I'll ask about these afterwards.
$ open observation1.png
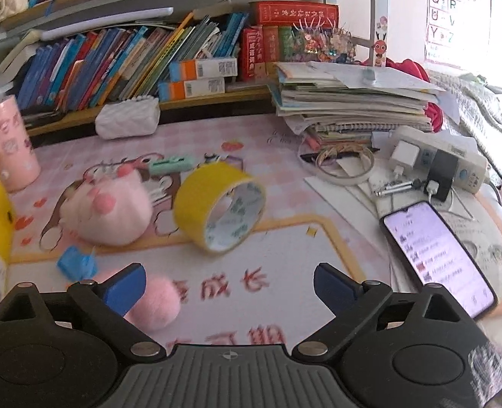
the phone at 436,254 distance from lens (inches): 9.6
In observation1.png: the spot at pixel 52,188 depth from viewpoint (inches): 15.0
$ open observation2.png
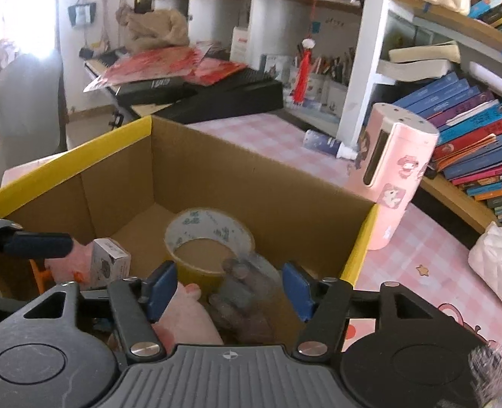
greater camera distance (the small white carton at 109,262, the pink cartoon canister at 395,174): pink cartoon canister
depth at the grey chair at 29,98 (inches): 32.2
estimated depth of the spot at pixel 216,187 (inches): 10.7
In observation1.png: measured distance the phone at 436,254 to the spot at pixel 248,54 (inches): 21.5
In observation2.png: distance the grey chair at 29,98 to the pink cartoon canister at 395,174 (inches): 48.4
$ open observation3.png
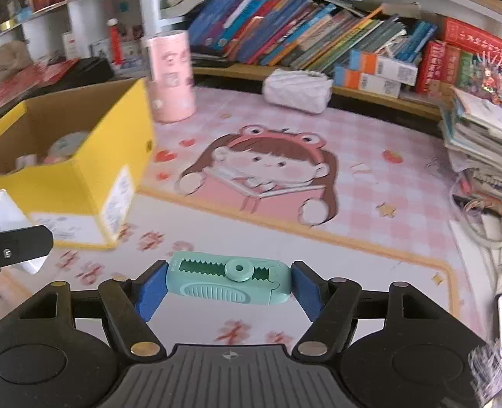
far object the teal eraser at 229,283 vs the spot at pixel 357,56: spot at pixel 357,56
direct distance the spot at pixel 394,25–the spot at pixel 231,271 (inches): 23.9
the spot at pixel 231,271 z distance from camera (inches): 5.0
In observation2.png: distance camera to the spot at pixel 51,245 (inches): 5.4
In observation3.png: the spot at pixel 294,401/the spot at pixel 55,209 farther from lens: spot at pixel 55,209
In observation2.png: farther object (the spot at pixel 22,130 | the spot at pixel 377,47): spot at pixel 22,130
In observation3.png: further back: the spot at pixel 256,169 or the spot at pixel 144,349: spot at pixel 256,169
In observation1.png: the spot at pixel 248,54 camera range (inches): 22.8
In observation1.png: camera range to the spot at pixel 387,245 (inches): 11.2
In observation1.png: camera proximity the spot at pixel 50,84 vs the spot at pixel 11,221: spot at pixel 11,221
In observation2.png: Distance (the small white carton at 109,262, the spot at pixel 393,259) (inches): 12.3
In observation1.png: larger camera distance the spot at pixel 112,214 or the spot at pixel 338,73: spot at pixel 338,73
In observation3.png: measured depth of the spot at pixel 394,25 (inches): 17.8
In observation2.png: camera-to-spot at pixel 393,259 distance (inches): 12.6
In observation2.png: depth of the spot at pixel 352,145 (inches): 20.0
